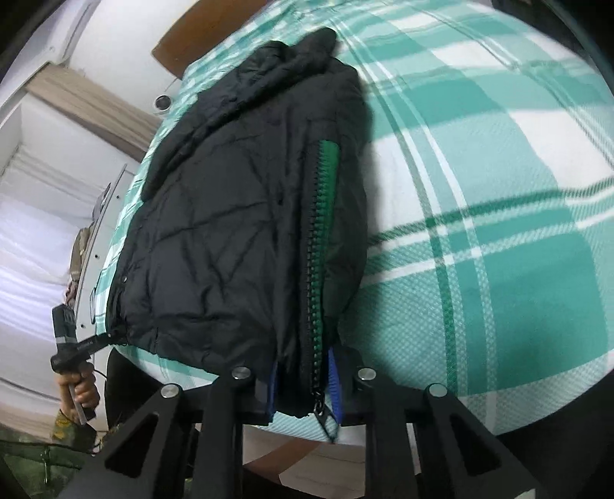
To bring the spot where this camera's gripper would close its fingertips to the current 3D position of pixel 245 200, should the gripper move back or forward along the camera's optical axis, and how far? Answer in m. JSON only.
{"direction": "forward", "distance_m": 0.053}

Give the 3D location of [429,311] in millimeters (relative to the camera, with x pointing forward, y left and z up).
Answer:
(111, -66, -25)

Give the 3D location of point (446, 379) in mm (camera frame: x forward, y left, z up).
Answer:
(96, -73, -59)

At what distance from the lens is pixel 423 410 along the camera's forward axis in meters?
0.063

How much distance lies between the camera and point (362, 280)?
0.449 feet

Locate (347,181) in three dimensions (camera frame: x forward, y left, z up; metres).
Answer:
(0.133, -0.025, 0.049)

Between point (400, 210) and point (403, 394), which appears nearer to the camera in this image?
point (403, 394)

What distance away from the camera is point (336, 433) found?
0.114m

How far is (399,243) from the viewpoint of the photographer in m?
0.129

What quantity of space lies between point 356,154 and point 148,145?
2534 millimetres

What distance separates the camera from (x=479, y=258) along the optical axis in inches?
3.95

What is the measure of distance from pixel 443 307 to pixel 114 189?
2.492 m

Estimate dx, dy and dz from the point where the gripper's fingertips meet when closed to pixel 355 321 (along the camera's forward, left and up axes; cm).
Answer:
(0.5, -2.9, 0.3)

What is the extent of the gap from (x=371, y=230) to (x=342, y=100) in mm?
117

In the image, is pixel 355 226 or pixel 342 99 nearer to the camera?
pixel 355 226

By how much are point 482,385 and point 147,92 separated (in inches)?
108.67

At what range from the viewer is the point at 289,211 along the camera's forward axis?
0.413 feet

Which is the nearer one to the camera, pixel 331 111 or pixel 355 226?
pixel 355 226

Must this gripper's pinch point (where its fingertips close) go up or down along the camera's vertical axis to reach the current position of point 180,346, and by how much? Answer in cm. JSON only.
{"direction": "down", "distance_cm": 3.2}

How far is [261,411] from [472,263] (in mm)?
119

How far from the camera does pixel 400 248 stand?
0.128m

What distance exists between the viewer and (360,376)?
0.077 metres

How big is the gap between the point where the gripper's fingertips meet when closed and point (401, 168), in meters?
0.120

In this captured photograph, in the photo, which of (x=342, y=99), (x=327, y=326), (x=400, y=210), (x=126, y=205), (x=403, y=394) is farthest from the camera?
(x=126, y=205)

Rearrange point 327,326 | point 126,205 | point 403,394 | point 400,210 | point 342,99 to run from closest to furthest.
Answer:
point 403,394
point 327,326
point 400,210
point 342,99
point 126,205

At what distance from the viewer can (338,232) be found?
0.397 feet
